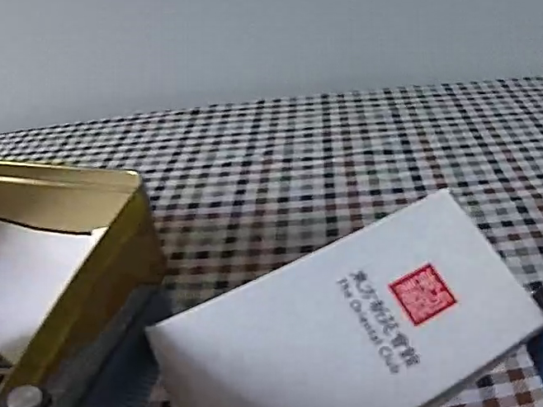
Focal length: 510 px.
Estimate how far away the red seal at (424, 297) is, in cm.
10.2
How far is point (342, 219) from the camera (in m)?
0.278
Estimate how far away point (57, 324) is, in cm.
14.7
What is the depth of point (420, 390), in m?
0.089
